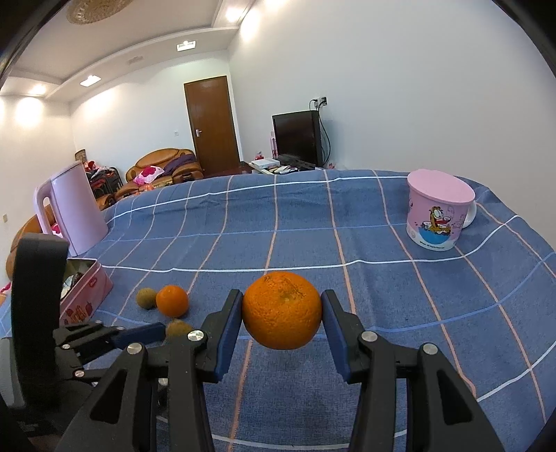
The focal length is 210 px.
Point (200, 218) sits 36.3 centimetres from the camera.
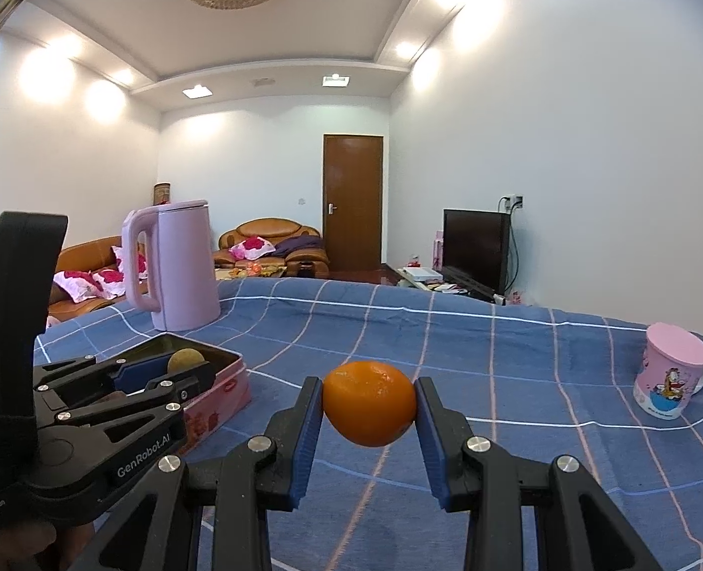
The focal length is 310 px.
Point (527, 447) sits 19.7 centimetres from the camera.
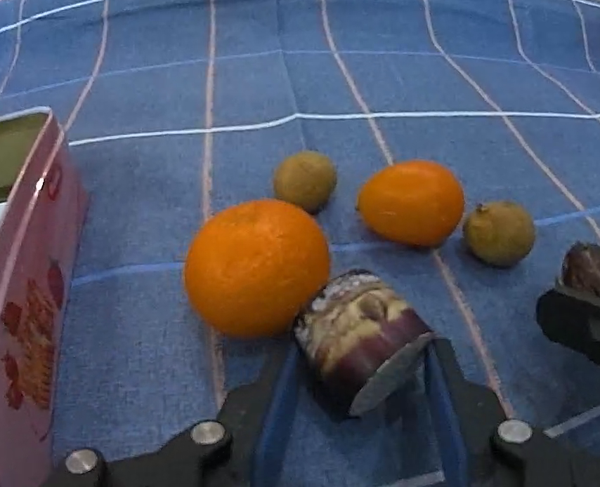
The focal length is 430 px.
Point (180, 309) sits 14.6 centimetres from the camera.
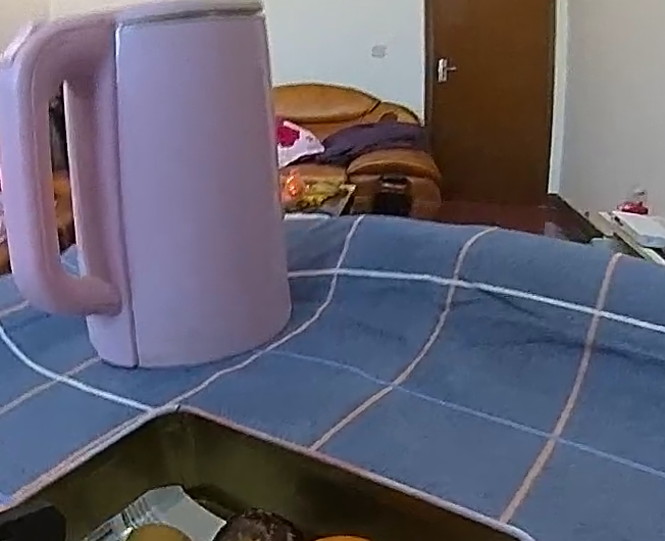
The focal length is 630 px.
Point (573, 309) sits 33.1 centimetres from the camera.
